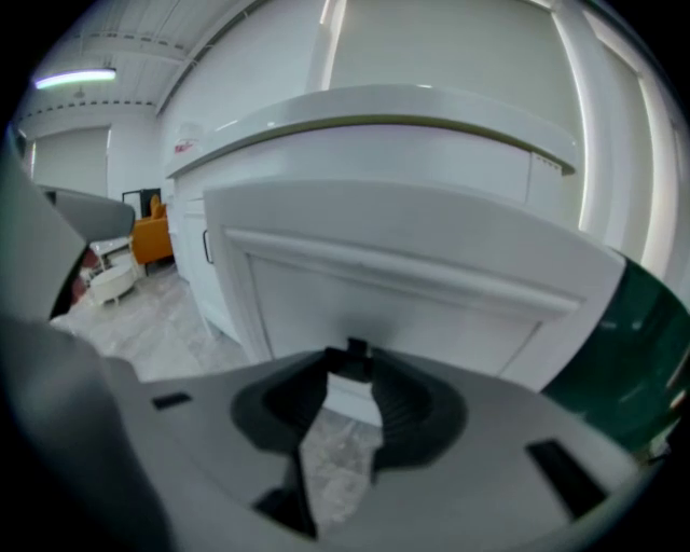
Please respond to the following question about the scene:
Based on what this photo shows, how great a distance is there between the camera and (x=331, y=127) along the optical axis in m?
0.173

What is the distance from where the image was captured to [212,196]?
0.335 feet

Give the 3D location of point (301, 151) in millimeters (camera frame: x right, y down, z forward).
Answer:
(-67, -176, 200)

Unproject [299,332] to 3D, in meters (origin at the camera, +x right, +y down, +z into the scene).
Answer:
(-0.038, 0.047, 0.120)

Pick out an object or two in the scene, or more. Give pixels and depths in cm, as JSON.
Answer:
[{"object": "open drawer", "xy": [409, 291], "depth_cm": 8.9}]

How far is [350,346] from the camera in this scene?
11.0 centimetres

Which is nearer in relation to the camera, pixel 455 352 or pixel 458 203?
pixel 458 203

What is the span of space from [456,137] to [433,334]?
0.204 m

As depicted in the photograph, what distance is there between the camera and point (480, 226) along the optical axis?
61 millimetres

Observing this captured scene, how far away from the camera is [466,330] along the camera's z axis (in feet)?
0.283

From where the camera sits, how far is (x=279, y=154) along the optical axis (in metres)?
0.213

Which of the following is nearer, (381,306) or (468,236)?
(468,236)

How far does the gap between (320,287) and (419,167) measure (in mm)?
172

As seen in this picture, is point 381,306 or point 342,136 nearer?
point 381,306

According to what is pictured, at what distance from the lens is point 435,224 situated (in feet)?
0.224

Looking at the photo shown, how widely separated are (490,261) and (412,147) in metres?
0.163

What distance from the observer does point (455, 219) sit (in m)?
0.064

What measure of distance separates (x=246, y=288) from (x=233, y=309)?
1.30 inches
